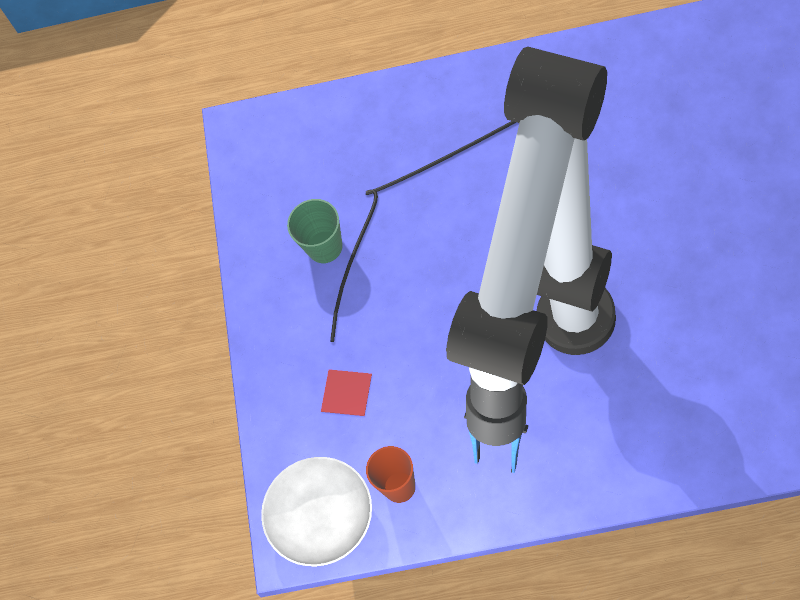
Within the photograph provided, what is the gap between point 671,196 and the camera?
2648 millimetres

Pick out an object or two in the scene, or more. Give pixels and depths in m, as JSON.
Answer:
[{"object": "tile", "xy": [346, 392], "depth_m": 2.604}, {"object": "bowl", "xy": [316, 511], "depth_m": 2.532}]

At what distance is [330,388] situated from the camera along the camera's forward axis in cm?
261.1

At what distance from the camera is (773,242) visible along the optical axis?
2.589 meters

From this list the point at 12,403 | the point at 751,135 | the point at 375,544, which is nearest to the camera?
the point at 375,544

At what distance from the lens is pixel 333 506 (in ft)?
8.304

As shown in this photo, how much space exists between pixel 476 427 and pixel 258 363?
0.564 metres

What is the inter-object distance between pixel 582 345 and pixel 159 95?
5.035ft

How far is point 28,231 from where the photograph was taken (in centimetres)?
363.2

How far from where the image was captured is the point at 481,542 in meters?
2.475

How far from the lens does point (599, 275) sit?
238.0cm

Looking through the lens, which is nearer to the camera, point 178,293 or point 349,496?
point 349,496

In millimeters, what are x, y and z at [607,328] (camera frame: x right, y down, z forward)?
(320, 44, 2540)

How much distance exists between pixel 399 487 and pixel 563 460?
26.2cm

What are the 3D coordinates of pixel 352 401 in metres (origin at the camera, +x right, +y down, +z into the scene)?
(-0.075, 0.160, 2.596)

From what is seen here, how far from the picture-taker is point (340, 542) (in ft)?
8.214

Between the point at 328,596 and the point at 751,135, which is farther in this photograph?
the point at 328,596

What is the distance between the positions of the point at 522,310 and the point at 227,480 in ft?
4.660
